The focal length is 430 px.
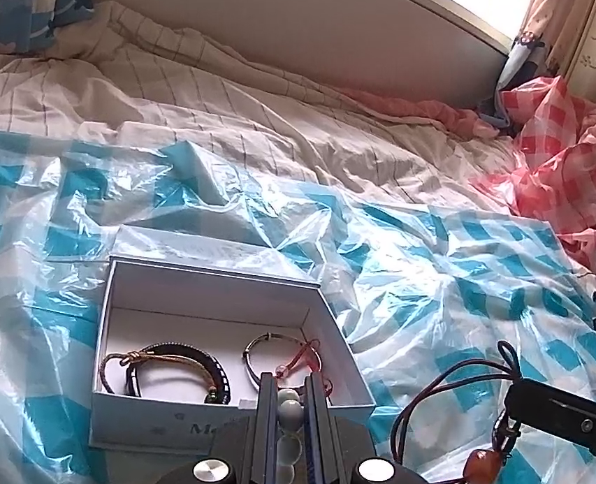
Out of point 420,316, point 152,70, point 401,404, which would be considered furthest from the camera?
point 152,70

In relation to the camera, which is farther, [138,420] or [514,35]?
[514,35]

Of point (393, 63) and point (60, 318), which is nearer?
point (60, 318)

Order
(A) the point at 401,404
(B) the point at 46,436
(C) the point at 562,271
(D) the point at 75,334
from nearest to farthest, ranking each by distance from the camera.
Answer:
(B) the point at 46,436 → (D) the point at 75,334 → (A) the point at 401,404 → (C) the point at 562,271

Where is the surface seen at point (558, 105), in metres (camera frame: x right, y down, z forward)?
(0.782, -0.426, 1.083)

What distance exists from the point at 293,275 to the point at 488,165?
879mm

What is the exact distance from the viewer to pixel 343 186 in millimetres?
761

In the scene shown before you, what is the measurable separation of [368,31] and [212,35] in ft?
1.44

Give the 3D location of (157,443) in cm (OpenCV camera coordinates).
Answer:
(-8.3, 11.9, 22.7)

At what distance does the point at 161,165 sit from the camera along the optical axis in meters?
0.52

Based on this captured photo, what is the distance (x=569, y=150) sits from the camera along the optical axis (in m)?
1.01

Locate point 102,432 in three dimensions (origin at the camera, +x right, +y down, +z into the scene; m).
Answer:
(-0.113, 0.109, 0.214)

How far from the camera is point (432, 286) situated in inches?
18.26

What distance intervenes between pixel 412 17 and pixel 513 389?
1243mm

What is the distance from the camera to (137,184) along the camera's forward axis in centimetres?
48.5

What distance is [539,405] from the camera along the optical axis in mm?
148

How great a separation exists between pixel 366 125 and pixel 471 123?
1.306 ft

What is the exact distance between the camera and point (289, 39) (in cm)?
103.8

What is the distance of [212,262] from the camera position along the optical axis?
419 millimetres

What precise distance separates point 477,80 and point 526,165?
413mm

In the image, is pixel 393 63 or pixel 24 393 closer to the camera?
pixel 24 393

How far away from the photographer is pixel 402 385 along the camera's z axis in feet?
1.10

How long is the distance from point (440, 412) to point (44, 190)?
0.46m
